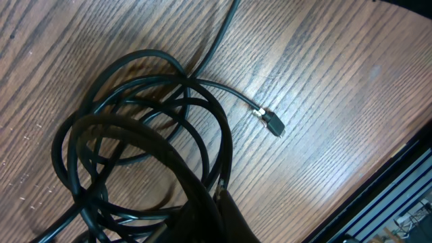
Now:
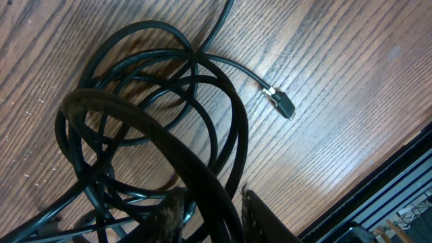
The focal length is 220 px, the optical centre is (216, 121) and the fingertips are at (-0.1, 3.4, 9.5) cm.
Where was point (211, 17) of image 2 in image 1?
[202, 44]
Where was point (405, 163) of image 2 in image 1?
[393, 175]
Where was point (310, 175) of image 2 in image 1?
[302, 189]
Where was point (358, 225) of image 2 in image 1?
[352, 237]
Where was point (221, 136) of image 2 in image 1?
[214, 154]
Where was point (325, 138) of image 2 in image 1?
[314, 153]
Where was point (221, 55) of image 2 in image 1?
[211, 78]
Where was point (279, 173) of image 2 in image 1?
[272, 188]
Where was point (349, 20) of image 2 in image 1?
[330, 44]
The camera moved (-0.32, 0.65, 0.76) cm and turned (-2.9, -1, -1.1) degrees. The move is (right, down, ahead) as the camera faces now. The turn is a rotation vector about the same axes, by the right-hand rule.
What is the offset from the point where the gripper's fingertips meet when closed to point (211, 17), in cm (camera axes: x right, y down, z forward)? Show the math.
Same point in image 1: (202, 44)
Lens distortion: small
Without the rotation = (202, 44) rotated by (2.9, 1, 1.1) degrees = (207, 31)
Disparity in y = 31 - 17 = 14 px
Pixels from centre = 31 - 121 = -90 px
Depth = (focal length * move down - pixels from centre * move ahead) / disparity = (220 * 0.65 - (-90) * 0.76) / 14 = (143 - (-68.4)) / 14 = 211.4 / 14 = 15.1 cm
Right of the camera = (x - centre x) * depth / focal length = (211 - 216) * 15.1 / 220 = -0.3 cm
Down from the camera = (y - centre y) * depth / focal length = (17 - 121) * 15.1 / 220 = -7.1 cm
From the fingertips = (right, down, depth) - fingertips = (-0.3, -7.1, 15.1) - (-0.1, 3.4, 9.5) = (-0.2, -10.5, 5.6) cm
Is that point where the fingertips would close? no
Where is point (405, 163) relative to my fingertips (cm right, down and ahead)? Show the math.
Same point in image 1: (393, 175)
Lens distortion: small
Without the rotation = (393, 175) rotated by (2.9, 1, 1.1) degrees = (396, 167)
Disparity in x = 396 - 405 = -9 px, too small to triangulate
Depth: about 23.1 cm
Right of the camera: about 20.1 cm
Down from the camera: about 4.5 cm
From the fingertips = (right, down, depth) - fingertips = (20.1, 4.5, 23.1) - (-0.1, 3.4, 9.5) = (20.2, 1.1, 13.6) cm
Is that point where the fingertips would close? no
